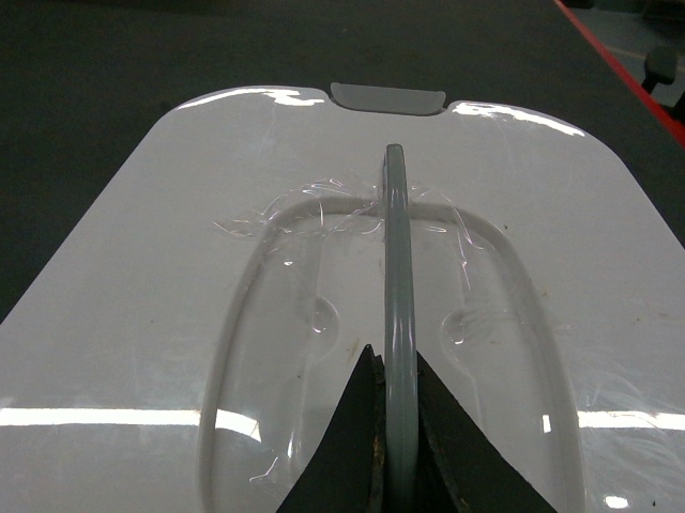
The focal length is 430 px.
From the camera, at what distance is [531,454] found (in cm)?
11.2

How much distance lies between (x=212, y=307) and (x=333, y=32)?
75.1 centimetres

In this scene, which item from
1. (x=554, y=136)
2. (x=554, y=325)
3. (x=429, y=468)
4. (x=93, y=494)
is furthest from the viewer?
(x=554, y=136)

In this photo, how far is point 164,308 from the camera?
0.441 feet

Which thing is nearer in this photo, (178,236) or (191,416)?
(191,416)

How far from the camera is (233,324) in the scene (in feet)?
0.44

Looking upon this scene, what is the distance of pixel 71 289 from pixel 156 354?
0.04m

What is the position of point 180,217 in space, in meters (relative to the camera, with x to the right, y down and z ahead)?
(-0.062, -0.019, 0.163)

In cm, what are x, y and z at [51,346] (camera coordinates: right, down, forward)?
(-8.4, 2.3, 12.4)

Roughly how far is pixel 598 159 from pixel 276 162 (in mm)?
154

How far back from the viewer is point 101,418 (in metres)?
0.11

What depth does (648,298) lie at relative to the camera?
0.491 feet

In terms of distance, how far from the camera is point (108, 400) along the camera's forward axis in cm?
11.4

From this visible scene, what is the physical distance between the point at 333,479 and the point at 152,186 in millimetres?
150

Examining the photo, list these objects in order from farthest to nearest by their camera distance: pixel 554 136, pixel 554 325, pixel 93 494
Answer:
pixel 554 136 > pixel 554 325 > pixel 93 494

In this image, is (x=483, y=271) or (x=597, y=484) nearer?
(x=597, y=484)

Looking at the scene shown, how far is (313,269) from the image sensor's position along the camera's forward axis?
152 mm

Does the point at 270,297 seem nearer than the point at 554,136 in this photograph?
Yes

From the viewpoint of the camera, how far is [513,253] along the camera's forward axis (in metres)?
0.16

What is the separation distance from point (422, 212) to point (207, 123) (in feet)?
0.37

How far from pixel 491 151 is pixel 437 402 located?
6.37 inches

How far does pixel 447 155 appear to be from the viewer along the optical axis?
7.86 inches

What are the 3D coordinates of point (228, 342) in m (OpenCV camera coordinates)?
(-0.035, 0.023, 0.129)
